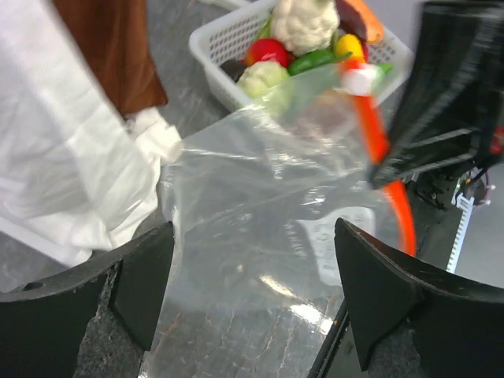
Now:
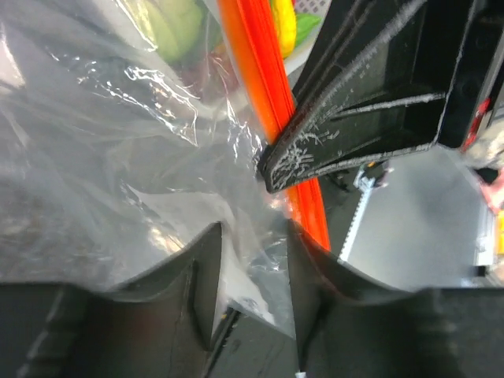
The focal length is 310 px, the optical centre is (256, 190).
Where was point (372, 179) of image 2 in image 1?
[472, 198]
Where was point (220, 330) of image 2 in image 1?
[333, 334]
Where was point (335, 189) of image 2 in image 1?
[432, 208]
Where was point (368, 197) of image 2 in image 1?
[471, 215]
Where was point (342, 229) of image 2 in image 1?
[445, 246]
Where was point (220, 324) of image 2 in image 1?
[333, 326]
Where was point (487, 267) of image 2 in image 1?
out of view
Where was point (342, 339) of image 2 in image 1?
on the gripper
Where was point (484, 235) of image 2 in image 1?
out of view
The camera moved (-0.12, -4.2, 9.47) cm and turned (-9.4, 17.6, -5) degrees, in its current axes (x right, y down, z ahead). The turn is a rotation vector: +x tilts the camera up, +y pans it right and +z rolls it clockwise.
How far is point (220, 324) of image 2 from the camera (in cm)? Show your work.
Match in image 1: (333, 326)
Lens distortion: small
With the camera's turn undone = (333, 326) rotated by (9.4, -17.6, 5) degrees = (226, 268)
Parallax in y = 268 − 324 = -56 px
Pixels from centre = 268 − 190 = 78 px
Depth = (focal length × move down − pixels from centre × move ahead) ÷ parallax = (310 × (-4.2) − 78 × 9.47) ÷ (-56) = (-1302 − 738.66) ÷ (-56) = -2040.66 ÷ (-56) = 36.4 cm
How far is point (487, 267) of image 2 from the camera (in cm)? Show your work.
Match in image 1: out of view, so can't triangulate
Estimated depth ≈ 72.6 cm
